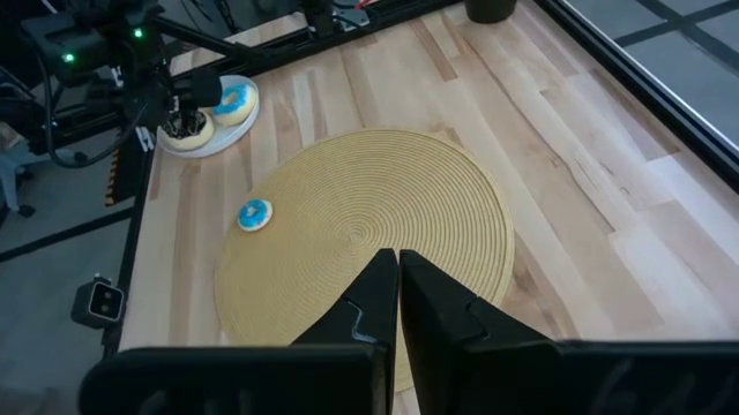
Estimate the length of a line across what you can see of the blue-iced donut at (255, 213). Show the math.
Real span: about 4.9 cm
Opposite edges: (241, 228), (267, 202)
Apparent span = sqrt((267 - 241)^2 + (228 - 202)^2) = 37 px
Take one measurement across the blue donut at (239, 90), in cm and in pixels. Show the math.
Real span: about 6.5 cm
Opposite edges: (214, 108), (248, 91)
Apparent span = sqrt((248 - 214)^2 + (108 - 91)^2) = 38 px
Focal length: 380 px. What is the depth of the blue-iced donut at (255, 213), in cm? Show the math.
Depth = focal length * real span / apparent span = 380 * 4.9 / 37 = 50.3 cm
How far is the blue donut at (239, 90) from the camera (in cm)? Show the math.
Depth = focal length * real span / apparent span = 380 * 6.5 / 38 = 65.0 cm
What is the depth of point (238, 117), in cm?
62.6
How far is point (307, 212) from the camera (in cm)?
50.5
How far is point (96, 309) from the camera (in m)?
0.45
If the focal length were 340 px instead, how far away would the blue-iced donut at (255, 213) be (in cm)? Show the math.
Depth = focal length * real span / apparent span = 340 * 4.9 / 37 = 45.0 cm
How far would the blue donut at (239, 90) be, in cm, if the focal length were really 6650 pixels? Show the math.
Depth = focal length * real span / apparent span = 6650 * 6.5 / 38 = 1137.5 cm
